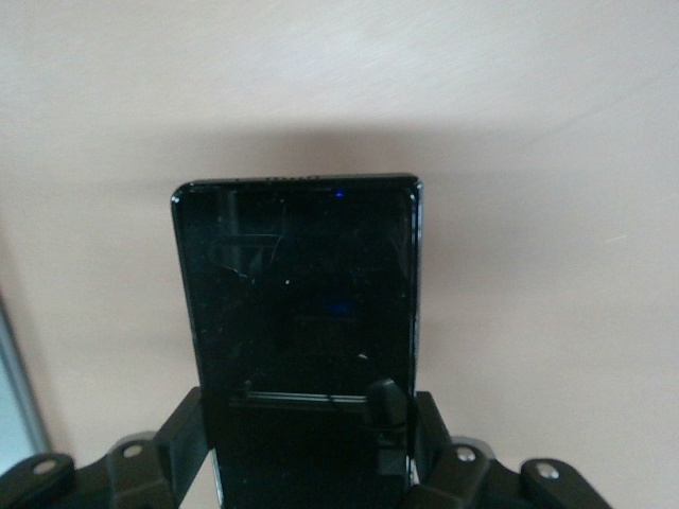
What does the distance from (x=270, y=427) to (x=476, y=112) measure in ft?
0.476

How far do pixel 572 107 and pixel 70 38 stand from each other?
209 mm

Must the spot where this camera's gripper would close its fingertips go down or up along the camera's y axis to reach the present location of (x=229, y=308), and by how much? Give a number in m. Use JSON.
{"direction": "up", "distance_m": 0.044}

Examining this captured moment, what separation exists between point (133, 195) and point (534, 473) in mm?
187

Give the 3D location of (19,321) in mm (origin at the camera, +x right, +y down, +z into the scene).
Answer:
(-170, 35, 215)

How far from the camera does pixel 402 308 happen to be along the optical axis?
0.388 ft

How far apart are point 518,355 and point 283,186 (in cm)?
16.0

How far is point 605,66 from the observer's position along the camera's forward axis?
6.38 inches

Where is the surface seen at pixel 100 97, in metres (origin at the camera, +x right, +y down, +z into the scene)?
(-0.104, -0.068, 0.175)

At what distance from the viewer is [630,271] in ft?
0.625

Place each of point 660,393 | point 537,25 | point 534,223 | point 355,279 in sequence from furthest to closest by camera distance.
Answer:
point 660,393 → point 534,223 → point 537,25 → point 355,279

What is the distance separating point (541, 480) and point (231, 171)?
0.159 metres

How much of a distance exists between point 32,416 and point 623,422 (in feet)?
1.083

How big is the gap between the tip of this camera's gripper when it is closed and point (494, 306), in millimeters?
99

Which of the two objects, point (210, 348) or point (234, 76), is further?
point (234, 76)

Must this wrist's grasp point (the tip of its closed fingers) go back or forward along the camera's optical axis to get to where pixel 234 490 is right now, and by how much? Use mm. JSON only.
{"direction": "back", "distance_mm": 22}

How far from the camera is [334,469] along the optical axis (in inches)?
5.34

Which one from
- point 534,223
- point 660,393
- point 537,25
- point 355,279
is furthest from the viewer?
point 660,393

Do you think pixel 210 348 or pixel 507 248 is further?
pixel 507 248

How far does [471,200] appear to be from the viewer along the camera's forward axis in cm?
18.3

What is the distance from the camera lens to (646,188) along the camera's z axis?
177 millimetres

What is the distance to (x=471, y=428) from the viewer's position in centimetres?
22.5

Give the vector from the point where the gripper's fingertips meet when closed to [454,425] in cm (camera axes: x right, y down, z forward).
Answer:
(7.3, 3.4, 6.1)

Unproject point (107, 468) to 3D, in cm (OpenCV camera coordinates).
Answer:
(-6.0, 5.5, 10.5)

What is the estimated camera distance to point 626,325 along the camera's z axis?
0.656 ft

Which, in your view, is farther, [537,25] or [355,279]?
[537,25]

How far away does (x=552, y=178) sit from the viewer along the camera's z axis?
0.583 feet
